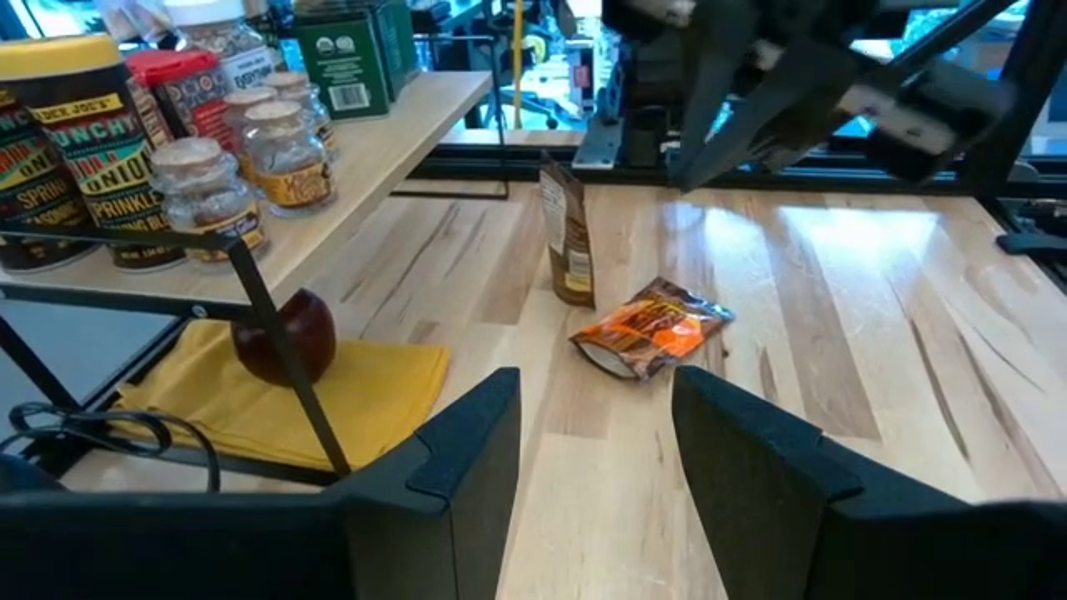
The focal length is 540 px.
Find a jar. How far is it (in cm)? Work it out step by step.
Location: (290, 160)
Edges: (270, 102), (307, 213)
Apparent size = sqrt((307 - 270)^2 + (213 - 102)^2) = 117 px
True size ≈ 6.3 cm
Distance = focal length * true size / apparent size = 540 * 6.3 / 117 = 29.1 cm
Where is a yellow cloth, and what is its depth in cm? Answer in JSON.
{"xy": [379, 384], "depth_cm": 40.6}
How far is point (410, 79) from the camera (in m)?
0.546
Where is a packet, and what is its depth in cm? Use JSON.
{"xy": [654, 330], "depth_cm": 42.5}
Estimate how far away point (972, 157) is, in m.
0.581
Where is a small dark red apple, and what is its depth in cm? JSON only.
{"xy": [305, 315], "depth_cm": 38.2}
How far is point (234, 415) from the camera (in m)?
0.387
